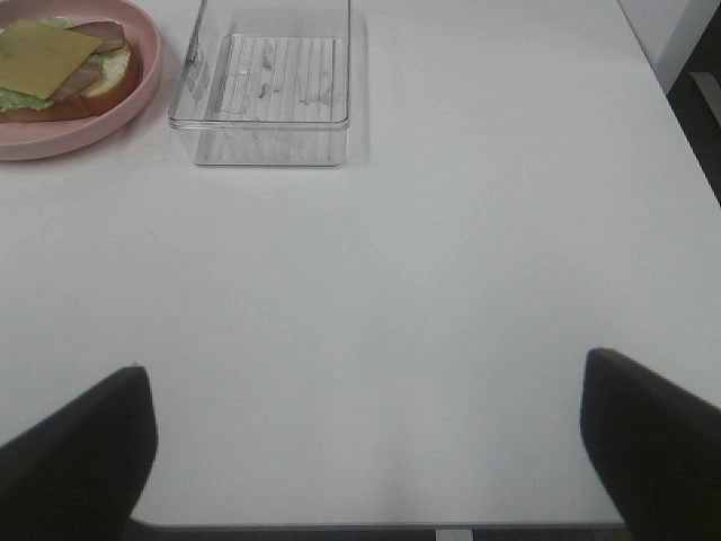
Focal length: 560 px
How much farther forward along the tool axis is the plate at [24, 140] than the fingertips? 35.9 centimetres
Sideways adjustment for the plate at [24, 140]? left by 26.1 centimetres
